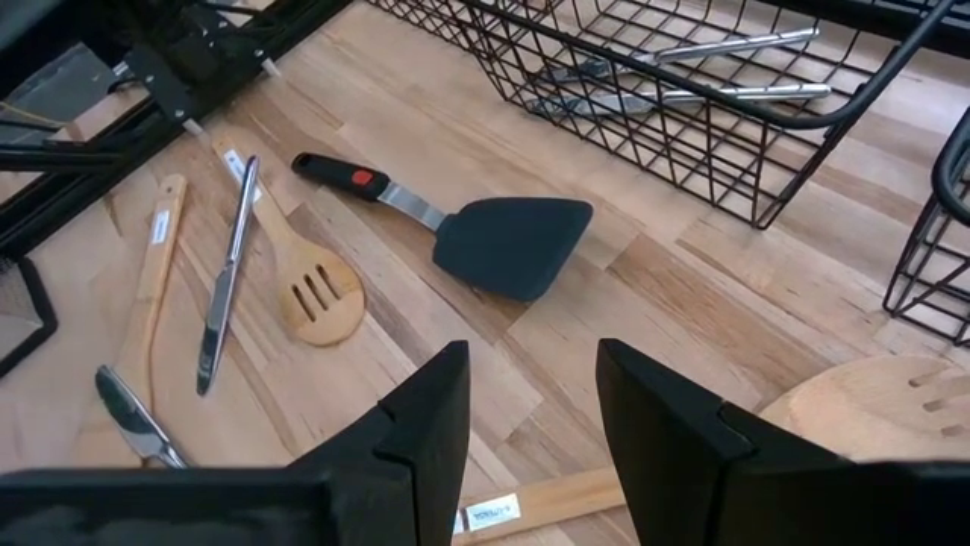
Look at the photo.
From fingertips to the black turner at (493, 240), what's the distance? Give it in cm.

23.1 cm

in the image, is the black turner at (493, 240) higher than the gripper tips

yes

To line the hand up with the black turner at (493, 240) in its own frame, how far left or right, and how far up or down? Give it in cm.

left: 1.3 cm / down: 4.2 cm

